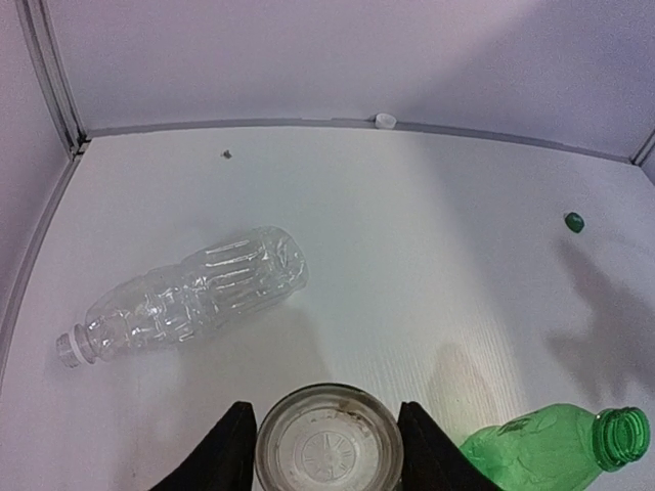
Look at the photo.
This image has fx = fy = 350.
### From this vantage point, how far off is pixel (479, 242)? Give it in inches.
Looks like 14.4 inches.

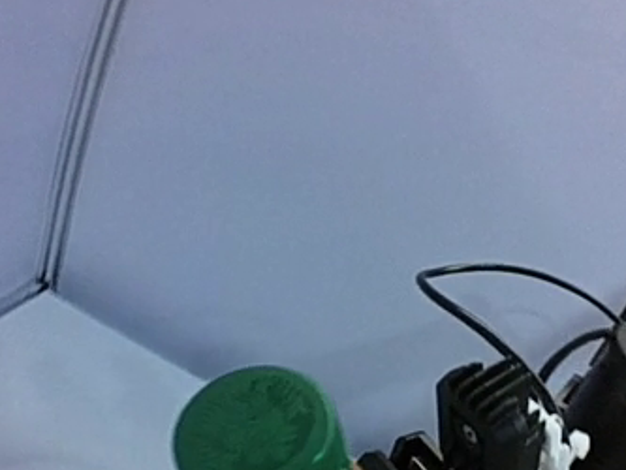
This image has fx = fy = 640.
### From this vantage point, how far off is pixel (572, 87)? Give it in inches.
Looks like 28.1 inches.

